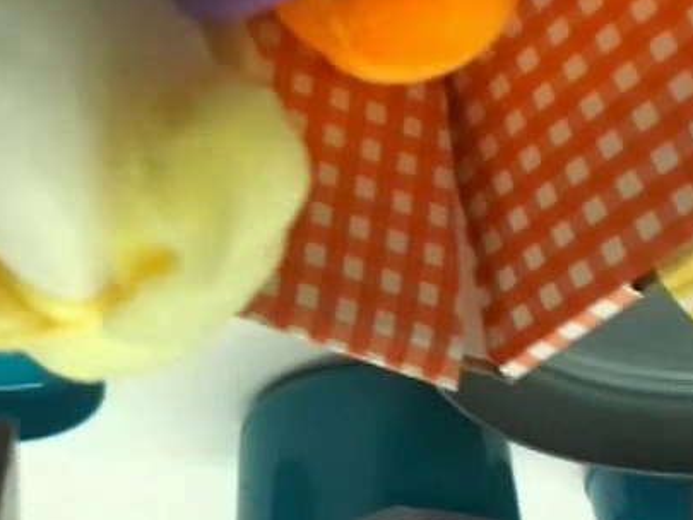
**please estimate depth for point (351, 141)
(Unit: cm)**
approximately 31.9 cm

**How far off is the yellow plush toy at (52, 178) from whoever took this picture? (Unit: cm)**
approximately 16.7 cm

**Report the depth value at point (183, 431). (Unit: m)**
approximately 0.568 m

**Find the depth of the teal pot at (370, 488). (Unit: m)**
approximately 0.473 m

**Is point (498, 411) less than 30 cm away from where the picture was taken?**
no

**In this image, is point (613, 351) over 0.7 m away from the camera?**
no

